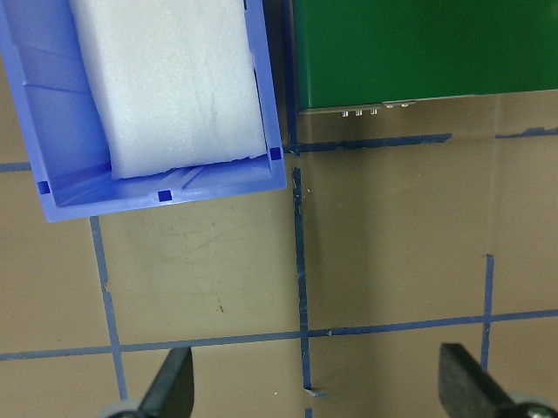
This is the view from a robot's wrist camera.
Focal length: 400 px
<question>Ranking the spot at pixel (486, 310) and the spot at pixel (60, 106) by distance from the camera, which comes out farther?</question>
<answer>spot at pixel (486, 310)</answer>
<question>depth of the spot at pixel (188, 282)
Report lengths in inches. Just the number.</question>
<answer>19.6</answer>
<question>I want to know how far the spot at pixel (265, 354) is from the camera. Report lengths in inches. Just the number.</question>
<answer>20.6</answer>
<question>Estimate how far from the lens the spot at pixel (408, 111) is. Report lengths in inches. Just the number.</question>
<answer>18.2</answer>
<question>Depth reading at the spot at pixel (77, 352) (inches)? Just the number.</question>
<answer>20.1</answer>
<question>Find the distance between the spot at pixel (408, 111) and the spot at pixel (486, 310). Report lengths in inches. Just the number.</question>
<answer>11.0</answer>
